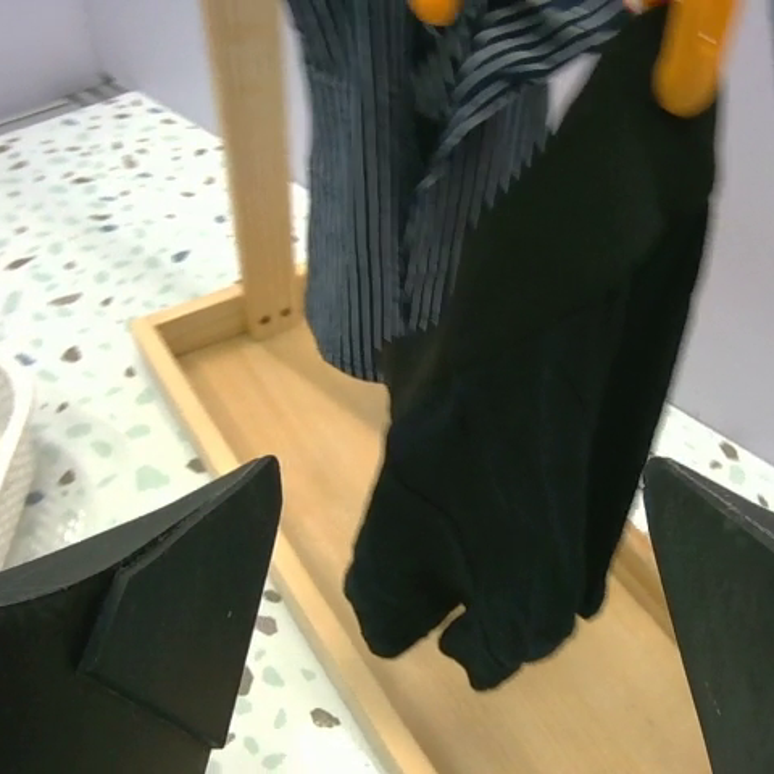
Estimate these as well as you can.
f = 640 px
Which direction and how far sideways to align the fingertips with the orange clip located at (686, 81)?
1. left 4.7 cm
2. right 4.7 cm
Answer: 2
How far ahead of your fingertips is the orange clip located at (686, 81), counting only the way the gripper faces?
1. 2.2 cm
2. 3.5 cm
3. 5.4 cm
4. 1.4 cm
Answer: 3
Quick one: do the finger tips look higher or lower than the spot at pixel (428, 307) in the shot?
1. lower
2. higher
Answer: 1
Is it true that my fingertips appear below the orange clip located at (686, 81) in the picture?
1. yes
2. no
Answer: 1
